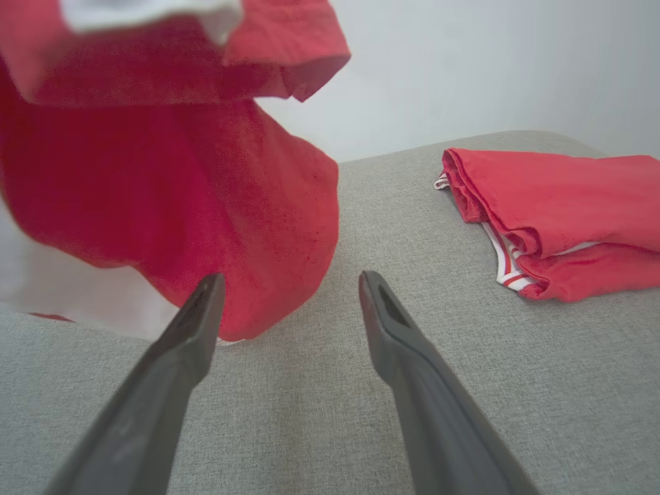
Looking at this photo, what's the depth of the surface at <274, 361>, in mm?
About 208 millimetres.
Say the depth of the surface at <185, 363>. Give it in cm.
The surface at <185, 363> sits about 7.7 centimetres away.
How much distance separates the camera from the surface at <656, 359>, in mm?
It's 183 millimetres away.
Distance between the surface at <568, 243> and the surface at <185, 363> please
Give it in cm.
Just about 22.8 centimetres.
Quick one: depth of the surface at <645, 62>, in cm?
That's 59.2 centimetres.
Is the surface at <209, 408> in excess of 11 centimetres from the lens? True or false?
true
